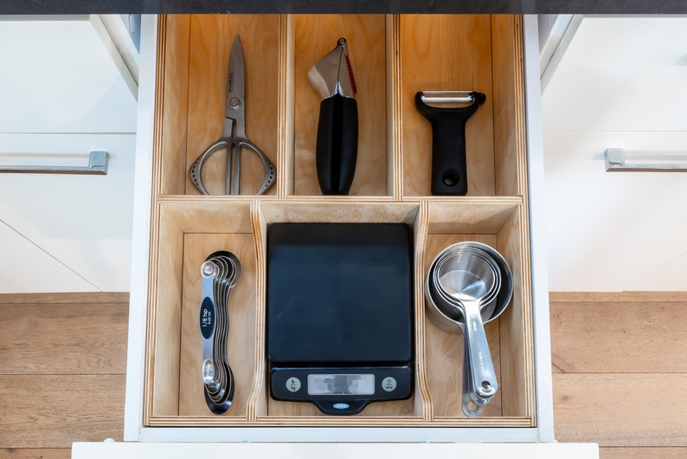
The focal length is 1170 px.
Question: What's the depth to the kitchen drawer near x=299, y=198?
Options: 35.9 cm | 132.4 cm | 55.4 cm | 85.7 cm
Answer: 132.4 cm

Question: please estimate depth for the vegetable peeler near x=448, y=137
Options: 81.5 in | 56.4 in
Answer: 56.4 in

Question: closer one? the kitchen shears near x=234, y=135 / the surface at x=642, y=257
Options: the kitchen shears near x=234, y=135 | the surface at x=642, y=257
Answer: the kitchen shears near x=234, y=135

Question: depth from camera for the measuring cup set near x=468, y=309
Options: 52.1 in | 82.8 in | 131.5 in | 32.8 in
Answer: 52.1 in

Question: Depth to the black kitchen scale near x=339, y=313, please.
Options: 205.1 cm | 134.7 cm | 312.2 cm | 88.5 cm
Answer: 134.7 cm

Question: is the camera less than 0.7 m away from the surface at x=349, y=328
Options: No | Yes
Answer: No

